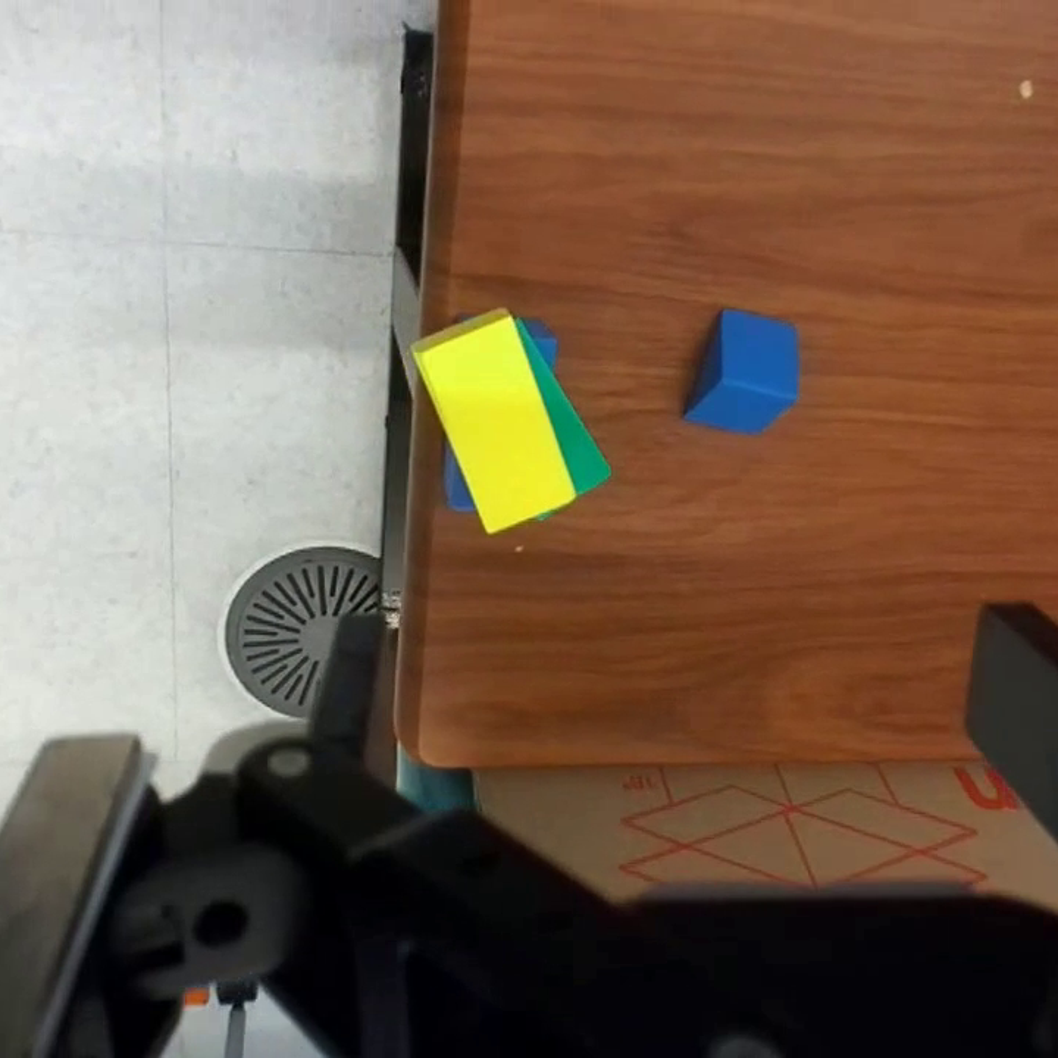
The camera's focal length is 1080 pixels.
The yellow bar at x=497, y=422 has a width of thirty millimetres.
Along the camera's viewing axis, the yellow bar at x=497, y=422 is three hundred seven millimetres out.
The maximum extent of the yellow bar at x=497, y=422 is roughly sixty-one millimetres.
